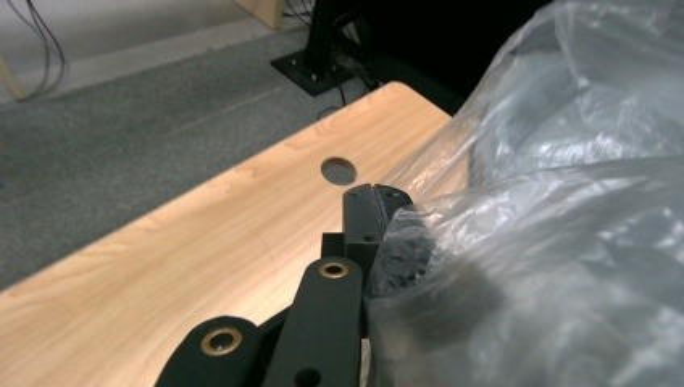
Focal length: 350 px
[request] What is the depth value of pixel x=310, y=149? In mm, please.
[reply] About 483 millimeters
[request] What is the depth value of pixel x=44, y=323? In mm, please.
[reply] About 293 millimeters
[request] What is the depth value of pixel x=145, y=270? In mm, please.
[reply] About 337 millimeters
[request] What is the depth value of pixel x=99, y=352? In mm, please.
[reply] About 288 millimeters
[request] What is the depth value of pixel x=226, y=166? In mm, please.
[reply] About 1260 millimeters
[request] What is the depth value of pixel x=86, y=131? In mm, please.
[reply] About 1231 millimeters
